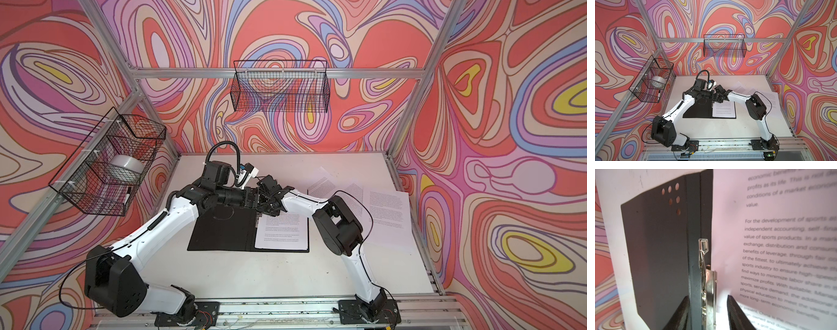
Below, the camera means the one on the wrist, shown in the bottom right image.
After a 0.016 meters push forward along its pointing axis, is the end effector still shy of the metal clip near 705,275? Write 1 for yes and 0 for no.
1

